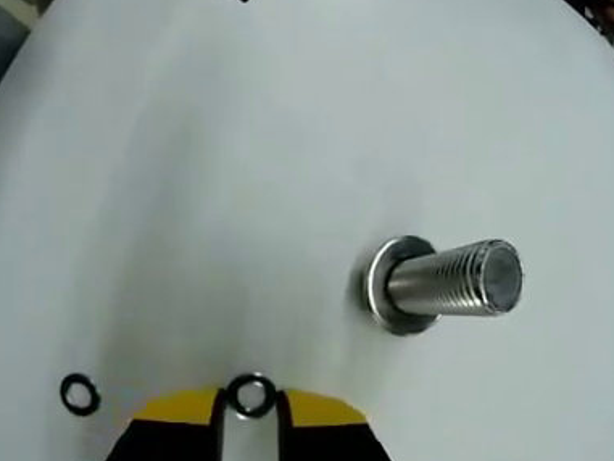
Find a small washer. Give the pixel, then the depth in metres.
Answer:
(253, 395), 0.118 metres

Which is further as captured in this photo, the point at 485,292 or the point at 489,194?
the point at 489,194

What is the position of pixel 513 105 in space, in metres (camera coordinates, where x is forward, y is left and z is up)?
(0.175, -0.132, 0.076)

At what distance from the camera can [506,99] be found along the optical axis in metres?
0.175

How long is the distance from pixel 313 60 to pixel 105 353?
159 mm

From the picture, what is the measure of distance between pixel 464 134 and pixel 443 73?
0.038 meters

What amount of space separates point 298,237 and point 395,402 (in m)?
0.080

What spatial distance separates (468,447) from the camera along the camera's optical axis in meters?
0.131

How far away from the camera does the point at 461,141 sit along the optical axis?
0.159 m

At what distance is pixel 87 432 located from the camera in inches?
3.95

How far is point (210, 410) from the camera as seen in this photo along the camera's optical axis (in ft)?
0.276

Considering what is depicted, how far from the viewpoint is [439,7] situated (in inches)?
7.18

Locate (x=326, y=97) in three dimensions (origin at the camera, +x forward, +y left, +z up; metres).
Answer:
(0.148, -0.011, 0.060)

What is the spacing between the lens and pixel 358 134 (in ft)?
0.482

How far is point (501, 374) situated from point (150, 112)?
0.677ft

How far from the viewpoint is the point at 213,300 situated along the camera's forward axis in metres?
0.122

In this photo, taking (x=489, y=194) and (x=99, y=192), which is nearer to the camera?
(x=99, y=192)

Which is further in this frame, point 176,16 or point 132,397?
point 176,16
